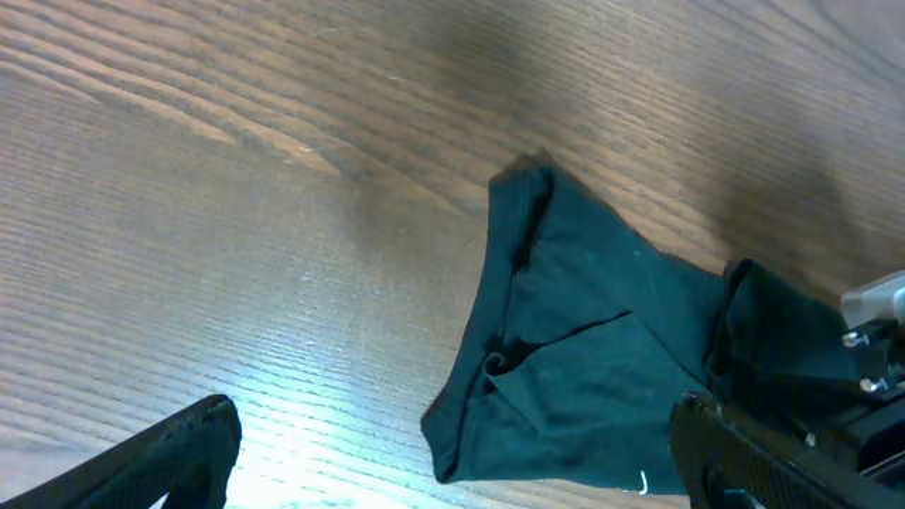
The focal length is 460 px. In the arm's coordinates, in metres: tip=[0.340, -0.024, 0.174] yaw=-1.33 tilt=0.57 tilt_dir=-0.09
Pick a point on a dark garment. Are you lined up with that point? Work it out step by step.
Dark garment: pixel (608, 330)
Spot straight below the gripper: (391, 335)
Offset right in the picture ≈ 0.141 m
Offset up in the picture ≈ 0.003 m
Picture right, in the arm's axes = (cos(yaw), sin(yaw)) = (cos(-1.33), sin(-1.33)) = (0.238, -0.971)
Picture up, in the arm's axes = (-sin(yaw), cos(yaw)) = (0.971, 0.238)
Move = offset right × picture right + offset up × picture up = 0.141 × (0.238, -0.971) + 0.003 × (0.971, 0.238) = (0.036, -0.136) m
Target = tip + move = (0.340, -0.024) + (0.036, -0.136) = (0.376, -0.160) m
Distance to move = √(0.036² + (-0.136)²) = 0.141 m
Lined up (within 0.02 m)? 0.141 ≥ 0.02, so no
